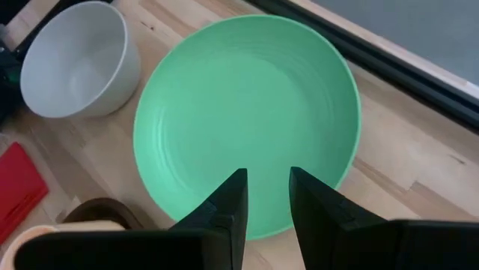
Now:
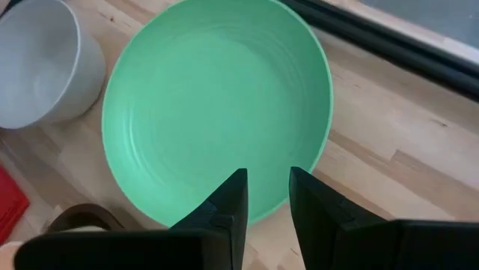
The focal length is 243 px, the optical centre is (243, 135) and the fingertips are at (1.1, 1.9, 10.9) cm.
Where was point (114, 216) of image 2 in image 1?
[132, 212]
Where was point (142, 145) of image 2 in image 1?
[169, 146]
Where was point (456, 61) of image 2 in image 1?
[475, 103]
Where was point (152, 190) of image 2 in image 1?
[173, 192]
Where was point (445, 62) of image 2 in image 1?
[466, 104]
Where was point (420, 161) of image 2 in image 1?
[437, 194]
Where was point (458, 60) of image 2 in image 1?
[476, 102]
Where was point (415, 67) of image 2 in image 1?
[437, 105]
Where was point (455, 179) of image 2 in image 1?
[469, 214]
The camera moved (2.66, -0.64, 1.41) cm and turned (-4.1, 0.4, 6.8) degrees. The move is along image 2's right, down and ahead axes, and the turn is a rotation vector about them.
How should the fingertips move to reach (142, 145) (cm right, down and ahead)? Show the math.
Same point in image 1: (169, 146)
Lens distortion: small
With the camera's turn undone = (169, 146) rotated by (4.1, -0.4, -6.8) degrees = (168, 137)
Disparity in x = 168 − 142 = 26 px
Pixels from centre = 168 − 243 = -75 px
Depth = (focal length × move right − pixels from centre × move ahead) ÷ disparity = (243 × 2.66 − (-75) × 1.41) ÷ 26 = (646.38 − (-105.75)) ÷ 26 = 752.13 ÷ 26 = 28.9 cm
Right of the camera = (x − centre x) × depth ÷ focal length = (142 − 243) × 28.9 ÷ 243 = -12.0 cm
Down from the camera = (y − centre y) × depth ÷ focal length = (145 − 135) × 28.9 ÷ 243 = 1.2 cm
Offset = (right, down, depth) − fingertips = (-12.0, 1.2, 28.9) − (1.1, 1.9, 10.9) = (-13.1, -0.7, 18.0) cm
If I closed now, would that point be between the fingertips? no
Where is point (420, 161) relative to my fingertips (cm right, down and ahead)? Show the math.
Same point in image 1: (437, 194)
Lens distortion: small
With the camera's turn undone = (437, 194) rotated by (4.1, -0.4, -6.8) degrees = (437, 153)
Disparity in x = 437 − 420 = 17 px
Pixels from centre = 437 − 243 = 194 px
Depth = (focal length × move right − pixels from centre × move ahead) ÷ disparity = (243 × 2.66 − 194 × 1.41) ÷ 17 = (646.38 − 273.54) ÷ 17 = 372.84 ÷ 17 = 21.9 cm
Right of the camera ≈ 16.2 cm
Down from the camera ≈ 2.4 cm
Offset = (right, down, depth) − fingertips = (16.2, 2.4, 21.9) − (1.1, 1.9, 10.9) = (15.1, 0.5, 11.0) cm
If I closed now, would that point be between the fingertips? no
